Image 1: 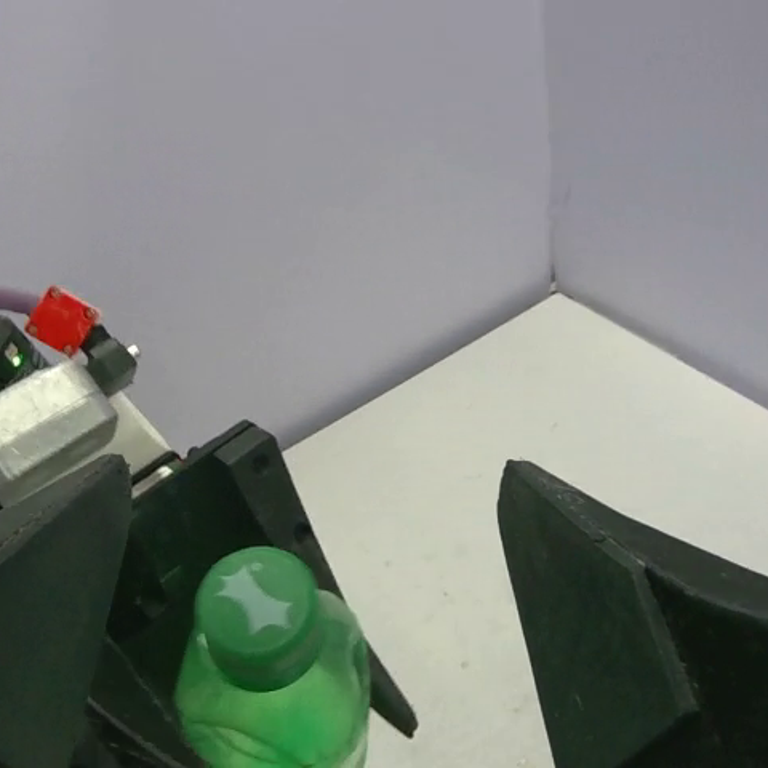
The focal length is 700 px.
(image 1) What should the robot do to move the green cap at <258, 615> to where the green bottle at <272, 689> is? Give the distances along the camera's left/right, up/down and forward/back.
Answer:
3 millimeters right / 23 millimeters down / 11 millimeters forward
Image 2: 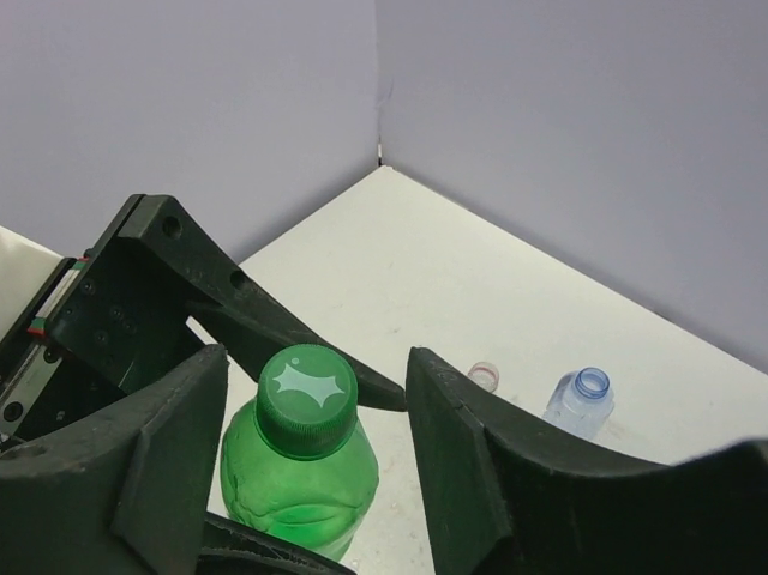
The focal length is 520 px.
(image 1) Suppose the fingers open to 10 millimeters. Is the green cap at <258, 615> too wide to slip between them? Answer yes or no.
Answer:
yes
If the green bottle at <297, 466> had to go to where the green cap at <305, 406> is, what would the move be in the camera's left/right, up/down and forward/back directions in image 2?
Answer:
3 millimeters right / 23 millimeters up / 16 millimeters back
